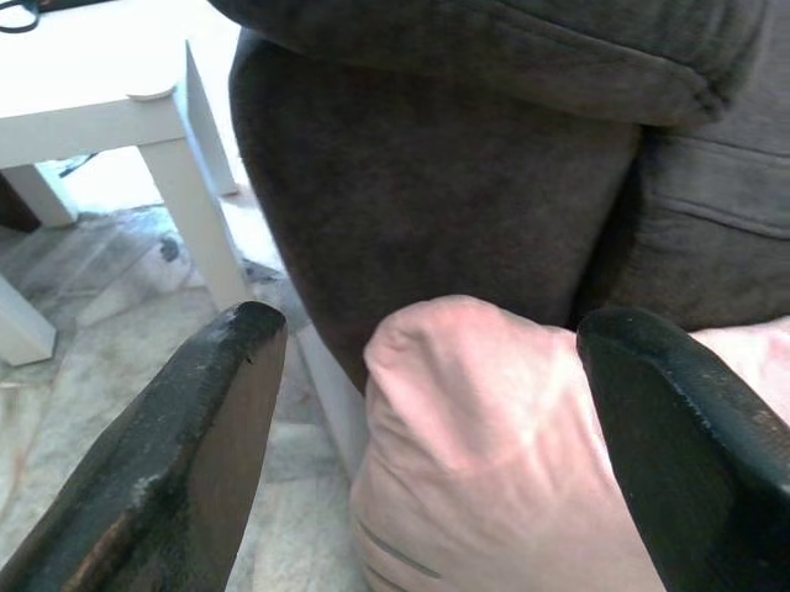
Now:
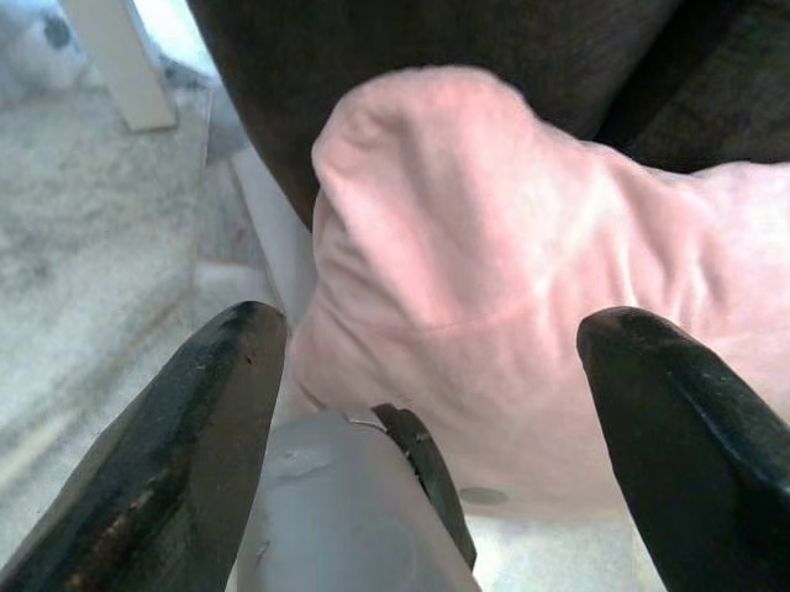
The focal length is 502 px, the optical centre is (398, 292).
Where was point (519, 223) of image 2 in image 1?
[505, 394]
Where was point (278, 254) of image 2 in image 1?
[337, 413]
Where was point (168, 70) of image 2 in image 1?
[248, 269]
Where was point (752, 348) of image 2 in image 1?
hidden
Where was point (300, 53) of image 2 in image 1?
[355, 290]
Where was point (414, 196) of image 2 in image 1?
[433, 381]
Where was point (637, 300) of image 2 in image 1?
[601, 442]
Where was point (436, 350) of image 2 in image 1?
[459, 488]
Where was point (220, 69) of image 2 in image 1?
[303, 299]
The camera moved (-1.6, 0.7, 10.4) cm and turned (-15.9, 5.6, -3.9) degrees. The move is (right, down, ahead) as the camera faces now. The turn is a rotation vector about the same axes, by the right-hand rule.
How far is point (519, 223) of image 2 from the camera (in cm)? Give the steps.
In image 1: (505, 394)
Lens distortion: small
With the camera's turn undone = (505, 394) rotated by (15.9, -5.6, 3.9) degrees = (451, 258)
Disparity in x = 451 - 519 = -68 px
Pixels from centre = 451 - 398 = 53 px
Depth = (focal length * move right - pixels from centre * move ahead) / disparity = (502 * (-1.6) - 53 * 10.4) / (-68) = (-803.2 - 551.2) / (-68) = -1354.4 / (-68) = 19.9 cm
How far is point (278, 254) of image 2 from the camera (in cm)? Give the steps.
In image 1: (337, 413)
Lens distortion: small
With the camera's turn undone = (337, 413) rotated by (15.9, -5.6, 3.9) degrees = (285, 266)
Disparity in y = 266 - 254 = 12 px
Pixels from centre = 266 - 292 = -26 px
Depth = (focal length * move down - pixels from centre * move ahead) / disparity = (502 * 0.7 - (-26) * 10.4) / 12 = (351.4 - (-270.4)) / 12 = 621.8 / 12 = 51.8 cm
